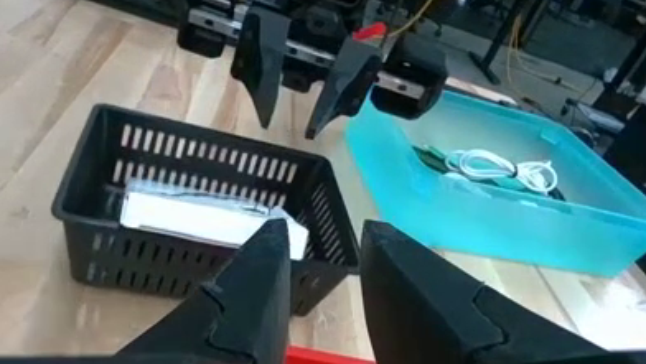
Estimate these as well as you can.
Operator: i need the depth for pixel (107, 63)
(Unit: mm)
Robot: about 481 mm
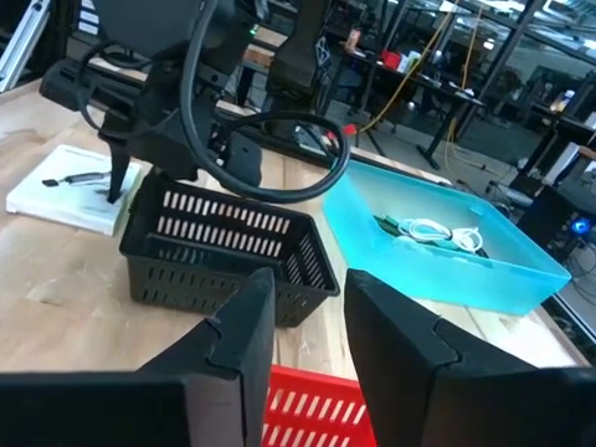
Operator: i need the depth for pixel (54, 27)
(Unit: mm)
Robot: about 545 mm
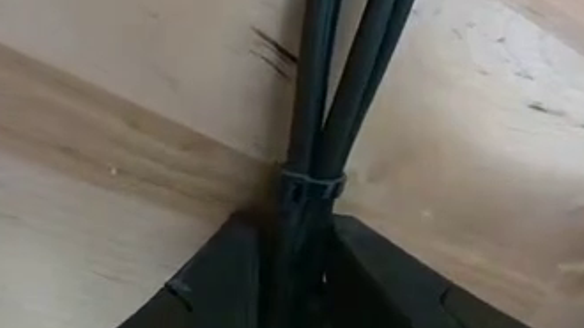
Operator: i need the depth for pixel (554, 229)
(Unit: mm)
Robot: about 126 mm
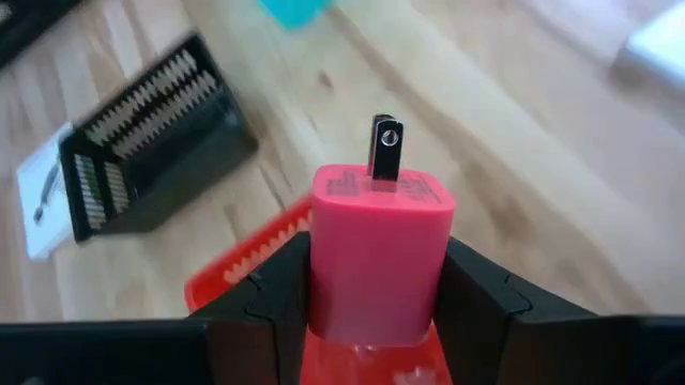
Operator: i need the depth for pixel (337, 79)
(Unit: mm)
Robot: about 285 mm
